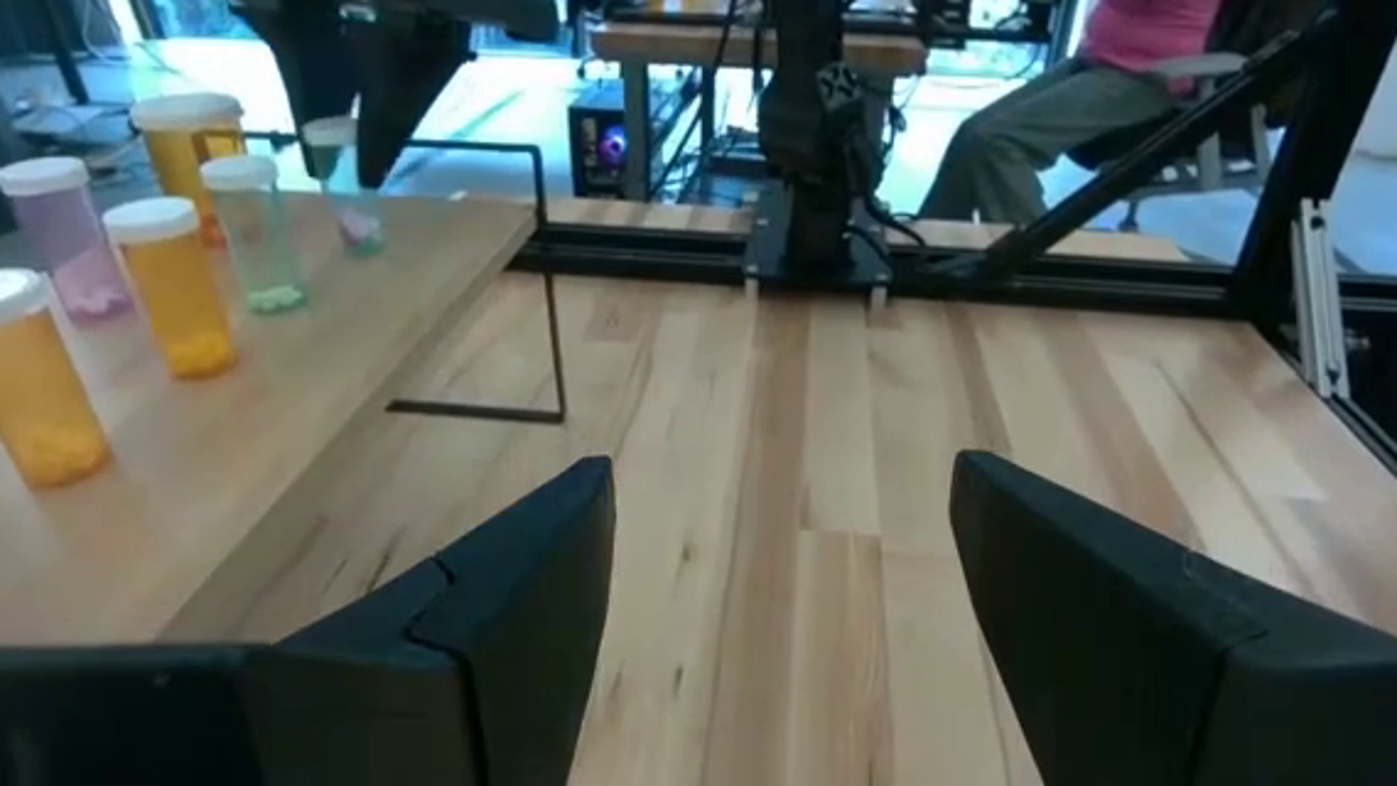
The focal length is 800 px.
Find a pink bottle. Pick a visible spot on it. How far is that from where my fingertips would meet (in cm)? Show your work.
Where the fingertips would meet: at (783, 490), depth ≈ 11.0 cm
Pink bottle: at (45, 182), depth ≈ 29.9 cm
Ahead = object depth - fingertip depth = 29.9 - 11.0 = 18.9 cm
Right of the fingertips ≈ -26.3 cm
Down from the fingertips ≈ -8.3 cm
Total distance = √(ahead² + right² + down²) = √(18.9² + (-26.3)² + (-8.3)²) = 33.4 cm
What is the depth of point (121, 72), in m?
4.264
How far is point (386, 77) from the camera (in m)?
0.343
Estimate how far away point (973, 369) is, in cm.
58.8
